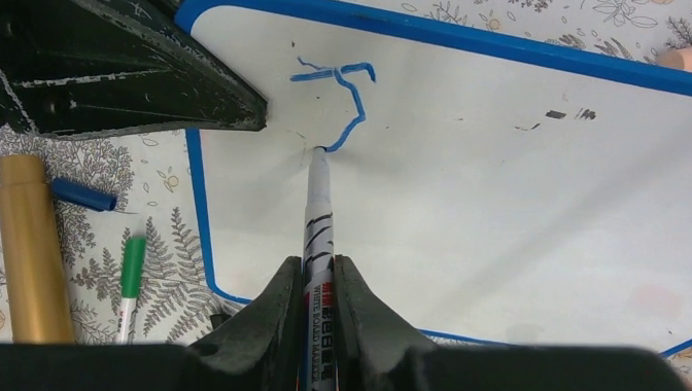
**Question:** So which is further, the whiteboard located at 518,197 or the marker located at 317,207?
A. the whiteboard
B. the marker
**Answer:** A

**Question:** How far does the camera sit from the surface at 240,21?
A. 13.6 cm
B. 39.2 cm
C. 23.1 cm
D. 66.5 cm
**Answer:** A

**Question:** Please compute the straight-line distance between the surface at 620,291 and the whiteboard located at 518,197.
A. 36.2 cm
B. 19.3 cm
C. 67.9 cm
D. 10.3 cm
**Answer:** D

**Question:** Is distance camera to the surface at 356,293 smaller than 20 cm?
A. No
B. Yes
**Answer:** B

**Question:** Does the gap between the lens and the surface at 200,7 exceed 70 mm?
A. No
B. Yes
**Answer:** B

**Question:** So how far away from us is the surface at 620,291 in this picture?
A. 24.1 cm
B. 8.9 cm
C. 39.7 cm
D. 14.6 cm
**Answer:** A

